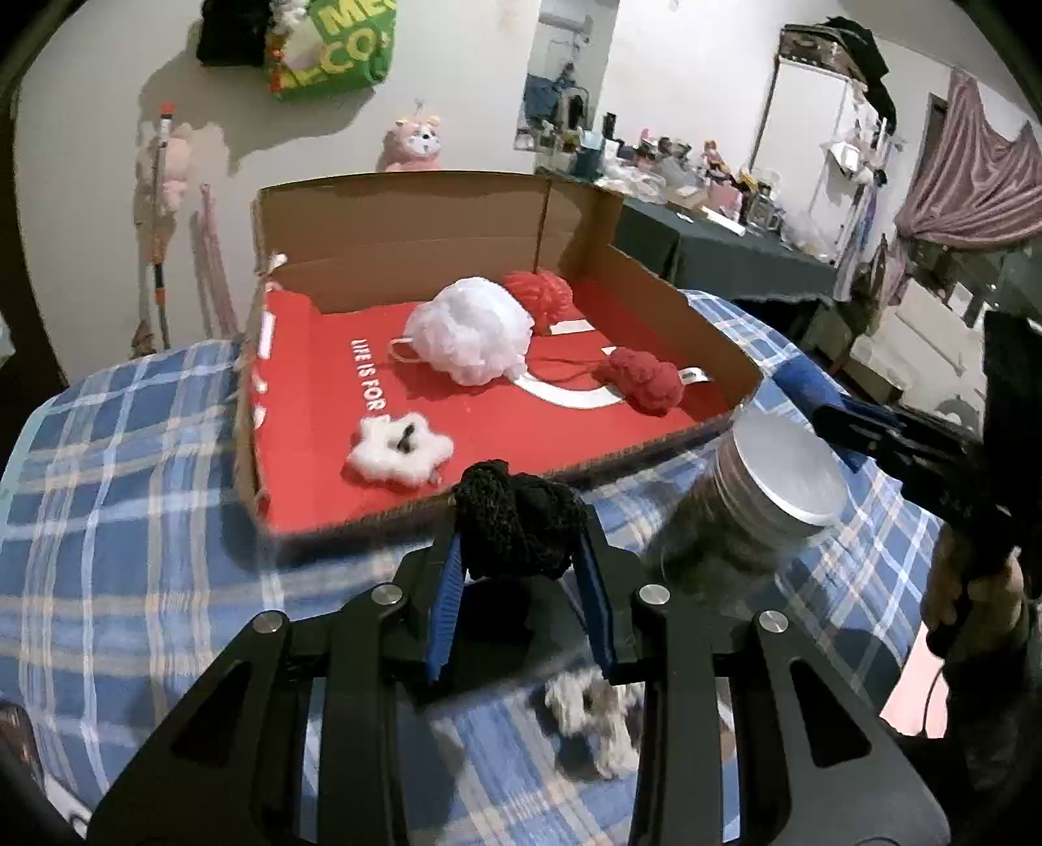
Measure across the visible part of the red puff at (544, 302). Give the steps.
Actual span ~ 5.6 cm
Edge pixels: (530, 271), (554, 324)
Span in the image = sqrt((554 - 530)**2 + (324 - 271)**2) = 58 px
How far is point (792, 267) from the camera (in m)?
1.067
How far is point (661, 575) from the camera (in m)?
0.159
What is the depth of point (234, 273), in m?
0.945
